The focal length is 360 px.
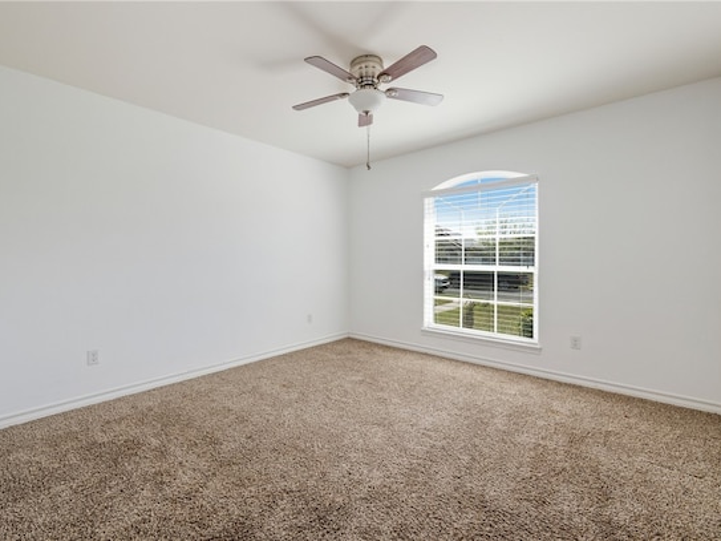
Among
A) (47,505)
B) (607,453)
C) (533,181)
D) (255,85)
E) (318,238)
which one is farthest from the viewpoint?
(318,238)

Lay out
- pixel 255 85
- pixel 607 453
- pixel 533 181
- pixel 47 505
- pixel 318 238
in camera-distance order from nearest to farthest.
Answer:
pixel 47 505 → pixel 607 453 → pixel 255 85 → pixel 533 181 → pixel 318 238

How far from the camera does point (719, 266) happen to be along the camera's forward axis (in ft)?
9.41

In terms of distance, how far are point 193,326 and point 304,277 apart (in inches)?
62.3

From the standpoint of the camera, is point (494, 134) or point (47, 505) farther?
point (494, 134)

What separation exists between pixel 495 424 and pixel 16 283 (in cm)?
354

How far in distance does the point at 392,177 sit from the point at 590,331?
9.15 ft

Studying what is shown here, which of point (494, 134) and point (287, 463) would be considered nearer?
point (287, 463)

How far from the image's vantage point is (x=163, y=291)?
323 centimetres

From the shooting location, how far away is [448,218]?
4381 mm

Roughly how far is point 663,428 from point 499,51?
2.76 m

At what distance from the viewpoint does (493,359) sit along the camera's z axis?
3972mm

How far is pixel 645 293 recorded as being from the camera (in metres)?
3.13

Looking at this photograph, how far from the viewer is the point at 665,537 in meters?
1.62

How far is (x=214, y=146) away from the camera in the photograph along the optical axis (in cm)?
358

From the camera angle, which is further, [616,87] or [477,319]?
[477,319]

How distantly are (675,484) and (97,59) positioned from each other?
4234 mm

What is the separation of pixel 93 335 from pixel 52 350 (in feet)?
0.91

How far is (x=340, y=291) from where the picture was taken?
5.17 meters

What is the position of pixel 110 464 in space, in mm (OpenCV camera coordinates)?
(-1436, 1113, 1971)

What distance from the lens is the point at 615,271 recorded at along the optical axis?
128 inches

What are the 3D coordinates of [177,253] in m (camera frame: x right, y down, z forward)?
(-1.75, -0.16, 3.32)

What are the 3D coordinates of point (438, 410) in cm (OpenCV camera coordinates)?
(60, 108, 285)
